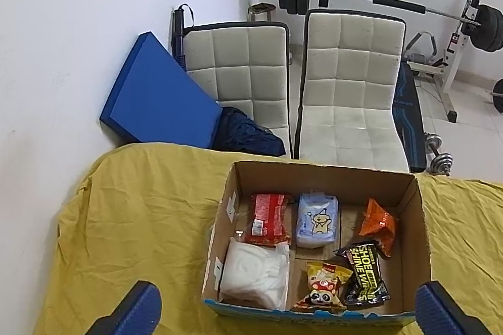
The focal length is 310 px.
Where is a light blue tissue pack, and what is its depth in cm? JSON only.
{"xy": [317, 221], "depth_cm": 56.3}
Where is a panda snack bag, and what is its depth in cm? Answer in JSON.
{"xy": [323, 286], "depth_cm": 48.8}
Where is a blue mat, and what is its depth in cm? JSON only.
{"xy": [155, 102], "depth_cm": 78.9}
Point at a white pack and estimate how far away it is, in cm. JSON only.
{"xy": [257, 272], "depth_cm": 48.2}
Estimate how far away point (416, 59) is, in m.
2.12
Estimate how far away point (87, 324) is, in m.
0.45
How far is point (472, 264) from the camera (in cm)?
55.3
